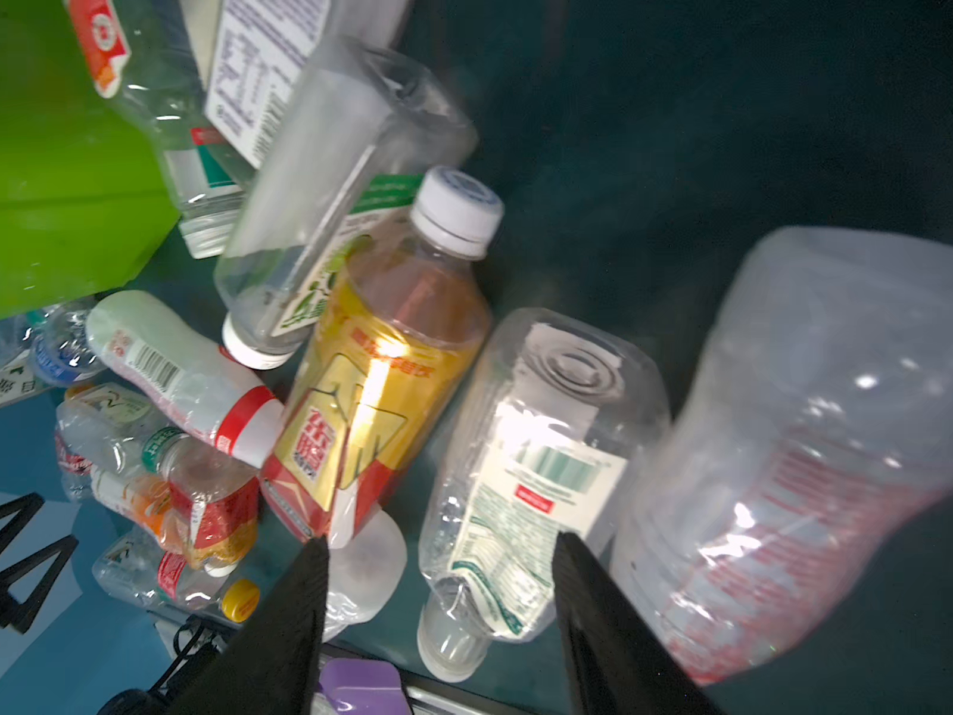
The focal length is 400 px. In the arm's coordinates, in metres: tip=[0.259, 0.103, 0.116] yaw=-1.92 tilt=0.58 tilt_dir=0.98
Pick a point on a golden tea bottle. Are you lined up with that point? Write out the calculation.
Golden tea bottle: pixel (381, 383)
Where the gripper would land: (502, 450)
Gap right in the picture ~ -0.049 m
Gap up in the picture ~ 0.011 m
Picture right, in the arm's axes = (cos(yaw), sin(yaw)) = (cos(-1.92), sin(-1.92)) = (-0.342, -0.940)
Picture up, in the arm's axes = (-sin(yaw), cos(yaw)) = (0.940, -0.342)
Move = gap right * picture right + gap up * picture up = -0.049 * (-0.342, -0.940) + 0.011 * (0.940, -0.342) = (0.027, 0.042) m
Goal = tip + move = (0.259, 0.103) + (0.027, 0.042) = (0.286, 0.145) m
Length of the move = sqrt(0.027**2 + 0.042**2) = 0.050 m
Lined up (within 0.02 m)? 0.050 >= 0.02, so no
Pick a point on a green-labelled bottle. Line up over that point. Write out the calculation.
Green-labelled bottle: pixel (511, 483)
Where the gripper would land: (502, 450)
Gap right in the picture ~ 0.003 m
Gap up in the picture ~ -0.012 m
Picture right, in the arm's axes = (cos(yaw), sin(yaw)) = (cos(-1.92), sin(-1.92)) = (-0.342, -0.940)
Picture up, in the arm's axes = (-sin(yaw), cos(yaw)) = (0.940, -0.342)
Move = gap right * picture right + gap up * picture up = 0.003 * (-0.342, -0.940) + (-0.012) * (0.940, -0.342) = (-0.012, 0.001) m
Goal = tip + move = (0.259, 0.103) + (-0.012, 0.001) = (0.247, 0.104) m
Length of the move = sqrt((-0.012)**2 + 0.001**2) = 0.012 m
Lined up to begin with (within 0.02 m)? 0.012 < 0.02, so yes
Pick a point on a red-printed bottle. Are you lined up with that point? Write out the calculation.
Red-printed bottle: pixel (815, 445)
Where the gripper would land: (502, 450)
Gap right in the picture ~ 0.071 m
Gap up in the picture ~ 0.027 m
Picture right, in the arm's axes = (cos(yaw), sin(yaw)) = (cos(-1.92), sin(-1.92)) = (-0.342, -0.940)
Picture up, in the arm's axes = (-sin(yaw), cos(yaw)) = (0.940, -0.342)
Move = gap right * picture right + gap up * picture up = 0.071 * (-0.342, -0.940) + 0.027 * (0.940, -0.342) = (0.001, -0.076) m
Goal = tip + move = (0.259, 0.103) + (0.001, -0.076) = (0.260, 0.027) m
Length of the move = sqrt(0.001**2 + (-0.076)**2) = 0.076 m
Lined up (within 0.02 m)? 0.076 >= 0.02, so no
